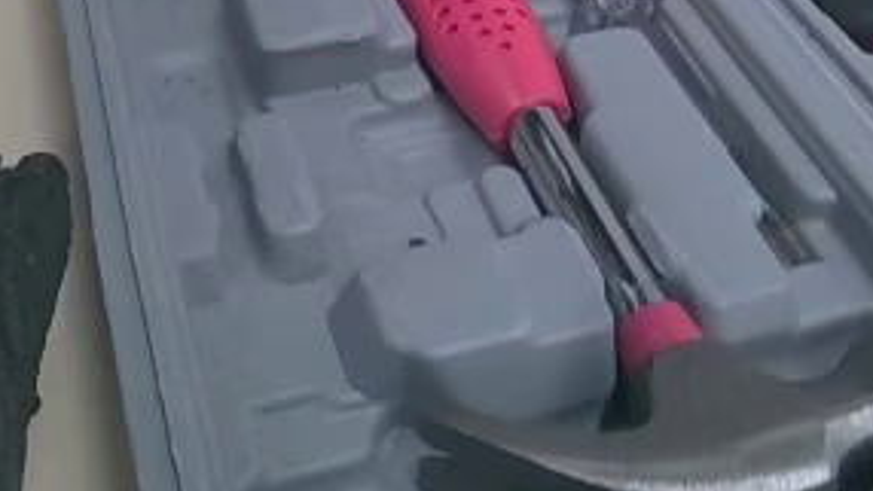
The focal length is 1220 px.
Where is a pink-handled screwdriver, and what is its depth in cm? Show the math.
Location: (486, 44)
Edges: (464, 113), (553, 61)
Apparent span = sqrt((553 - 464)^2 + (113 - 61)^2) = 103 px
Physical span ≈ 1.8 cm
Distance from the camera = focal length * physical span / apparent span = 1220 * 1.8 / 103 = 21.3 cm
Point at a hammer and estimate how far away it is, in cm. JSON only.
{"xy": [709, 446], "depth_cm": 14.8}
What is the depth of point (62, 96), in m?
0.221
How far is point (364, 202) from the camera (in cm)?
18.8
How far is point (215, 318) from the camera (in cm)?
17.1
